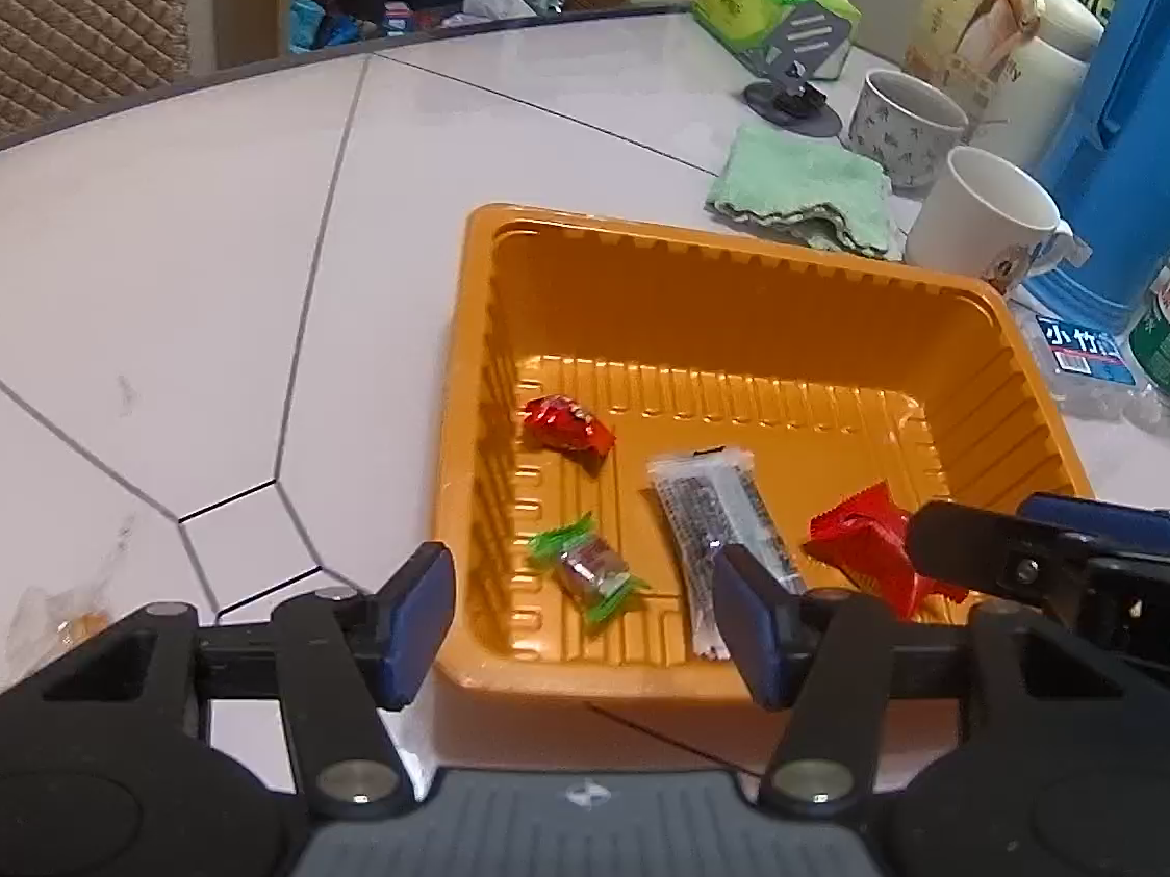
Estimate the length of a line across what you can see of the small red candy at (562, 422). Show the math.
Actual size ≈ 4.0 cm
Edge pixels: (521, 412), (612, 435)
Size in the image = sqrt((612 - 521)^2 + (435 - 412)^2) = 94 px
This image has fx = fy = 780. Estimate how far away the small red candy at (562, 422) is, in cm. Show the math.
Distance = focal length * actual size / size in the image = 780 * 4.0 / 94 = 33.2 cm
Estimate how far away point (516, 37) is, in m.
0.608
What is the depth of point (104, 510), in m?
0.267
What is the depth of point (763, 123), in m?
0.584
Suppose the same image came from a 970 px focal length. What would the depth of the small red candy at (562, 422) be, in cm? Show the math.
Distance = focal length * actual size / size in the image = 970 * 4.0 / 94 = 41.3 cm
